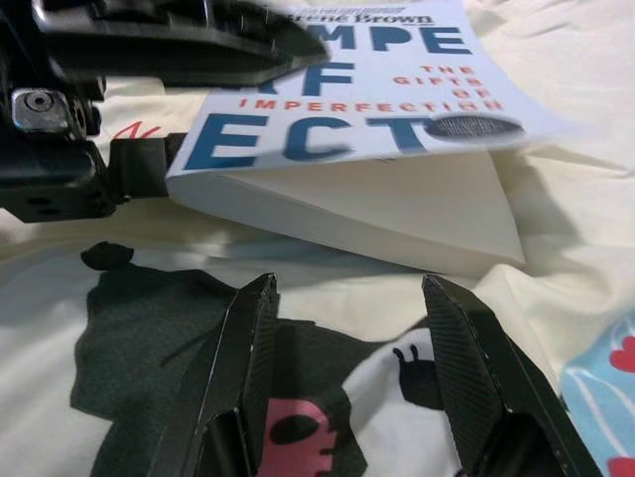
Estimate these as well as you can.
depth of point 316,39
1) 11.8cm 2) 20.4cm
1
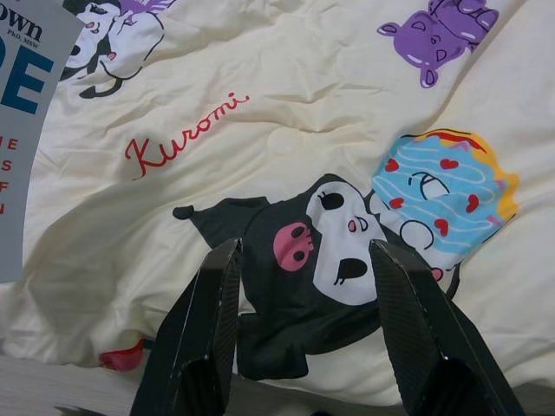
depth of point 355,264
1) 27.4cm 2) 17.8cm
1
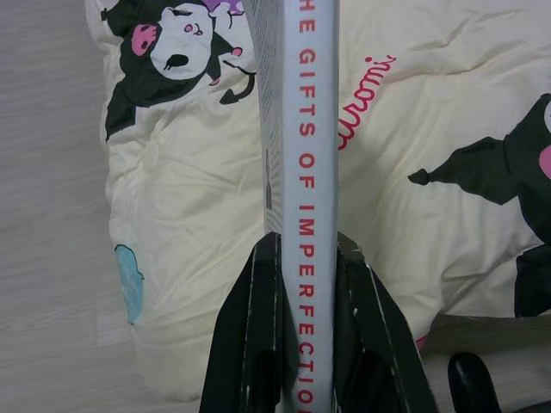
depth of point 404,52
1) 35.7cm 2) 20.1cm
1
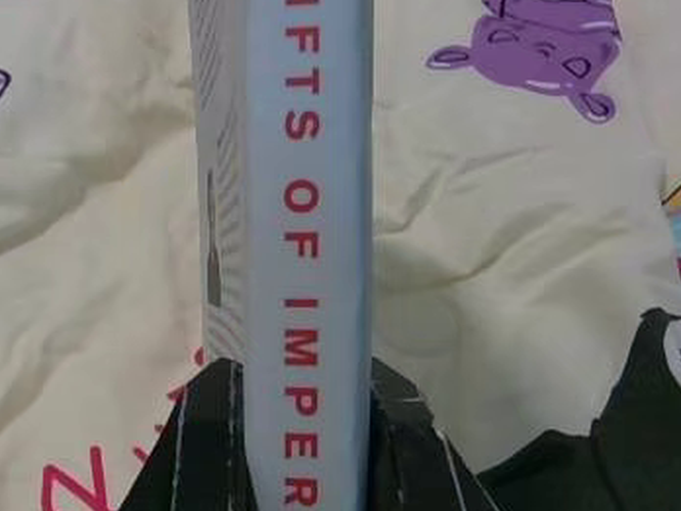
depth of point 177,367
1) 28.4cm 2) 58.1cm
1
